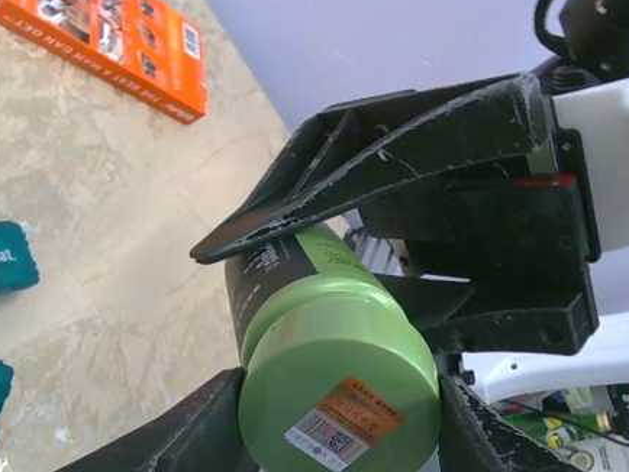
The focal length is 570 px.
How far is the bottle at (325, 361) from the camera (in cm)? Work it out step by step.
True size: about 4.3 cm
Edges: (245, 369), (430, 352)
Apparent size = sqrt((430 - 245)^2 + (369 - 352)^2) = 186 px
Depth = focal length * true size / apparent size = 570 * 4.3 / 186 = 13.2 cm
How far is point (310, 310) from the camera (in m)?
0.13
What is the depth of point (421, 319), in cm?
21.2
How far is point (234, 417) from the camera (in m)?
0.13
